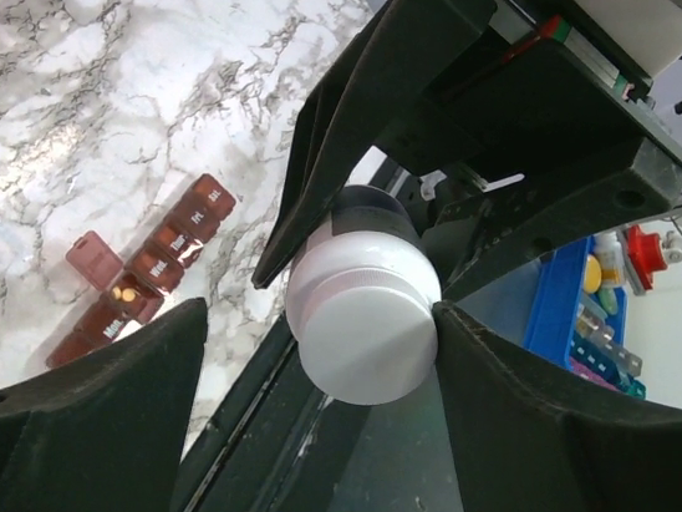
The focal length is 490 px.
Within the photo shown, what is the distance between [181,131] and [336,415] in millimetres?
322

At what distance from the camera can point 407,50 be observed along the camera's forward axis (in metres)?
0.126

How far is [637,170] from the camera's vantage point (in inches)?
5.14

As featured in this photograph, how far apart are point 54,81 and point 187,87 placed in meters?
0.119

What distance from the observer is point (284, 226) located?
0.176 metres

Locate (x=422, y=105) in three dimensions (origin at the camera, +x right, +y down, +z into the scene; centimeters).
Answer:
(2.9, -5.3, 17.1)

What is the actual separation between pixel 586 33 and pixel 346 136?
0.071m

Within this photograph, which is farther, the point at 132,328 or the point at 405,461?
the point at 405,461

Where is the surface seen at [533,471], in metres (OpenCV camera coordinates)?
(0.029, 0.032, 0.073)

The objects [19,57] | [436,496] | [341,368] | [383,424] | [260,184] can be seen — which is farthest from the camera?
[436,496]

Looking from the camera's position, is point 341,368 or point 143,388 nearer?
point 143,388

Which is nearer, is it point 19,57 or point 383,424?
point 19,57

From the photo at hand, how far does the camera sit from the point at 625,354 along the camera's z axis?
869 mm

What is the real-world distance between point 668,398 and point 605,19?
263.5 cm

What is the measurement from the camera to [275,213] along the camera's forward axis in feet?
1.666

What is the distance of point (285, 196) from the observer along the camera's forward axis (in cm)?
19.7

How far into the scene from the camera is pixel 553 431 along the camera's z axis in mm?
66

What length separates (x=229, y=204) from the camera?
1.449 feet

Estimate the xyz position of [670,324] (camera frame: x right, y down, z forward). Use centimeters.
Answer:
(167.3, 34.7, 246.7)

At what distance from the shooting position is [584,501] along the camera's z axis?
0.202 ft

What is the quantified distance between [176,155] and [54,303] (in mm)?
165

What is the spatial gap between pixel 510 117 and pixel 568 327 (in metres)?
0.727

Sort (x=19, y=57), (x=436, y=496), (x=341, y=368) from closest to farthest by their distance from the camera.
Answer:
(x=341, y=368) < (x=19, y=57) < (x=436, y=496)
